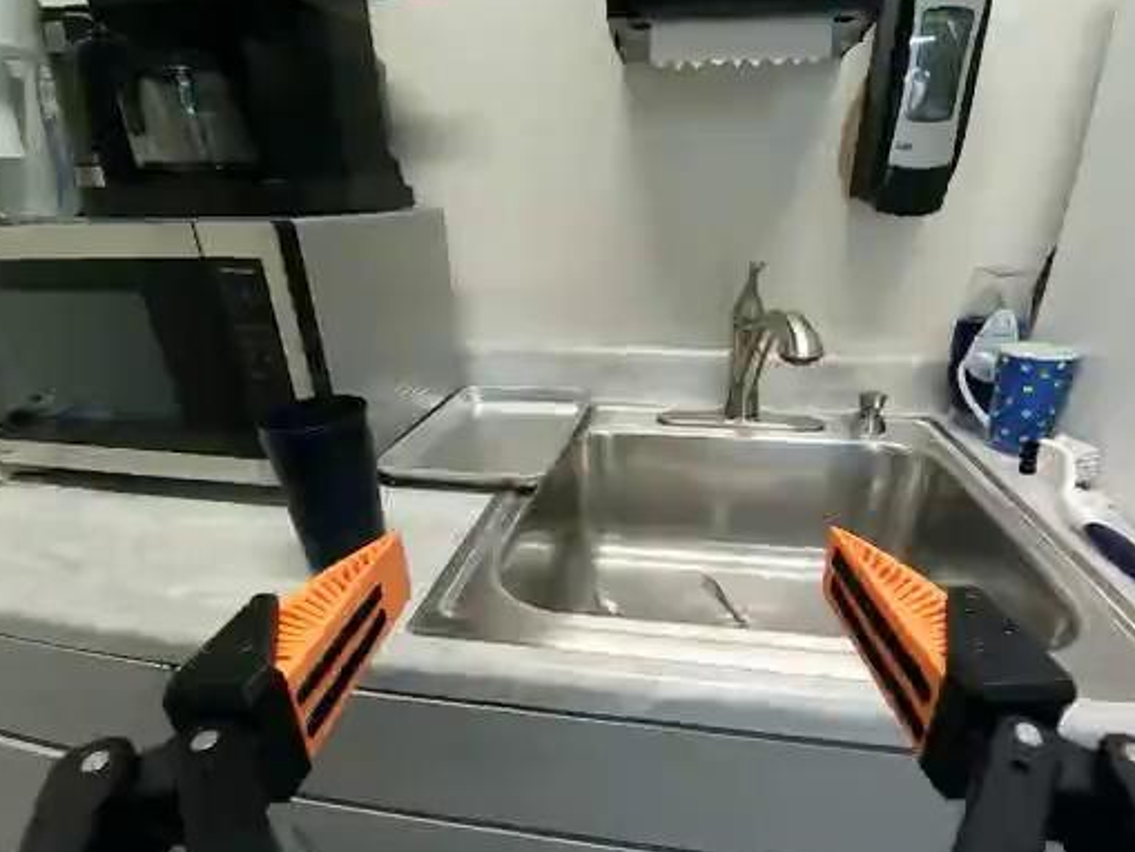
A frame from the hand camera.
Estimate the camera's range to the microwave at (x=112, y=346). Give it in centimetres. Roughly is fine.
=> 56cm
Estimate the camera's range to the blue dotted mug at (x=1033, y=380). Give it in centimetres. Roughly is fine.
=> 69cm
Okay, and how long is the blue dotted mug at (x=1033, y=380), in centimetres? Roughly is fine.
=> 14cm
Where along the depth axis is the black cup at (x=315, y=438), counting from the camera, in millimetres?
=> 429mm
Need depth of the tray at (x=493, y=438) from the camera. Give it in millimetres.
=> 753mm
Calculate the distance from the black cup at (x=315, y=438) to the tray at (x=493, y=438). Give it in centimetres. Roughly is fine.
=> 33cm
